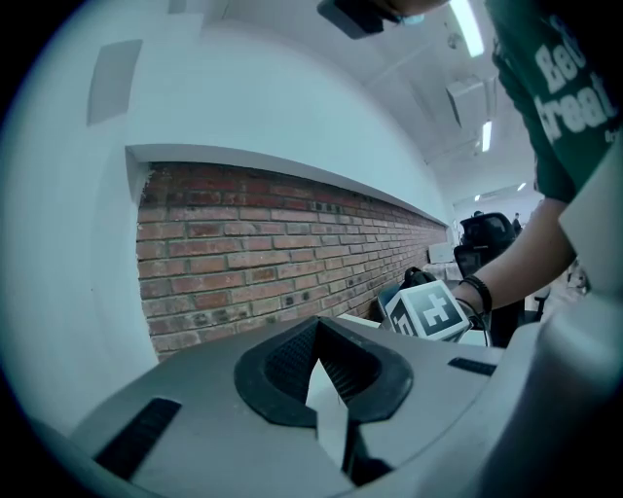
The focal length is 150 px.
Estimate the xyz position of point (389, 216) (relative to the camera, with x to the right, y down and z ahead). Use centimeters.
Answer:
(64.5, -27.3, 117.2)

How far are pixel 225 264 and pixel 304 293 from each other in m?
0.331

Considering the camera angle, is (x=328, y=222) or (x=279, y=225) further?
(x=328, y=222)

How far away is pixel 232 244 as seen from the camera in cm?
47.2

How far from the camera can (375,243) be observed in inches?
38.18

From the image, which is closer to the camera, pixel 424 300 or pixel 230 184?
pixel 424 300

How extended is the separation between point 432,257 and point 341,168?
6.071 ft

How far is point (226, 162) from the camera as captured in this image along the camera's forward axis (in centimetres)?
42.7

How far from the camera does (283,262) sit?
575 mm

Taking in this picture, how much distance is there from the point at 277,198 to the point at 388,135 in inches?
58.79

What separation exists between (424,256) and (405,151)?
1390 millimetres

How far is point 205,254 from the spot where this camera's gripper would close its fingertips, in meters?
0.477

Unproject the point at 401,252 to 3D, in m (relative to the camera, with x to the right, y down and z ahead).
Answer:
(0.783, 0.039, 1.217)

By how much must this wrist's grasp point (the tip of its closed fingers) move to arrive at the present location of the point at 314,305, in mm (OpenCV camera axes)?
(-7, 205, 518)

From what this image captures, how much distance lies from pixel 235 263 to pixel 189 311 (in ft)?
0.726

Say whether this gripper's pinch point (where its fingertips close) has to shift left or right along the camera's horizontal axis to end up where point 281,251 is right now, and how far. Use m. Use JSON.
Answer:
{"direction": "left", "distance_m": 0.139}

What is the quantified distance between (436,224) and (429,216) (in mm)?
1202

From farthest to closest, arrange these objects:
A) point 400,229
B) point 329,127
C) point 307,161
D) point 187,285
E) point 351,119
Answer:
point 400,229
point 351,119
point 329,127
point 307,161
point 187,285

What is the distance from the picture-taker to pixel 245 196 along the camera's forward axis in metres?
0.517

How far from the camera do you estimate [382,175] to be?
893 mm

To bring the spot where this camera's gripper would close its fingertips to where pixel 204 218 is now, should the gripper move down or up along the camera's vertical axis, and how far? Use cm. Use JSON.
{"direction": "up", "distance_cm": 15.4}

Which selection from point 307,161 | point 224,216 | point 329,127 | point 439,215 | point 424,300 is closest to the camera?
point 424,300

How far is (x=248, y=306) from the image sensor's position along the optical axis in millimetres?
472

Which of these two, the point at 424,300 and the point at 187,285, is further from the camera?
the point at 187,285

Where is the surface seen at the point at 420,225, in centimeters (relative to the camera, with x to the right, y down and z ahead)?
(140.1, -30.6, 170.8)

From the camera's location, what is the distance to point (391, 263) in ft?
3.528

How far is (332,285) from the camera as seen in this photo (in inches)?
27.57
